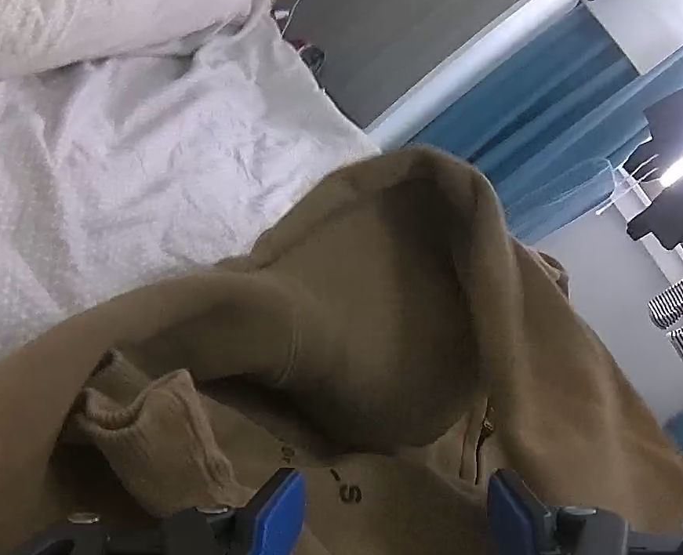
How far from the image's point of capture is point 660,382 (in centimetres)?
232.5

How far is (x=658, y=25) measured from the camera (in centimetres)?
186.4

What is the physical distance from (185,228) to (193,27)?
0.859ft

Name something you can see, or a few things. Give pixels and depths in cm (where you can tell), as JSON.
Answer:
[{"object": "ribbed cuff", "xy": [148, 434], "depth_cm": 15.1}, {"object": "bed", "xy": [7, 183], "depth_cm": 26.4}, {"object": "hood", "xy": [423, 293]}]

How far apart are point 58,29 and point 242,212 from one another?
0.223 m

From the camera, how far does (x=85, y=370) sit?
0.535 feet

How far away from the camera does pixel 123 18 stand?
39.4 centimetres

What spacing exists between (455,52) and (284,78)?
2.666 feet

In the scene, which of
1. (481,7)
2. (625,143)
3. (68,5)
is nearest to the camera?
(68,5)

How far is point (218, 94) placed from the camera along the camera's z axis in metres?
0.580

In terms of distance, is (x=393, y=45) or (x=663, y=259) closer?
(x=393, y=45)

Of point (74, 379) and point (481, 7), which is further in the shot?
point (481, 7)

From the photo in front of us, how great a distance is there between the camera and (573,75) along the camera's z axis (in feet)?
6.982

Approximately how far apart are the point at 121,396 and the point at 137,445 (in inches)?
0.84

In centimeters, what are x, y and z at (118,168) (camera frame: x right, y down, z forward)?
(-15.3, -7.6, 37.4)

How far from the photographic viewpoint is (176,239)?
37.8cm

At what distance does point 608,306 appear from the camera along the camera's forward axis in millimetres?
2317

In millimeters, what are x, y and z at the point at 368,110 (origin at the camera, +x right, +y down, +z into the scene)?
(64, -442, 1487)
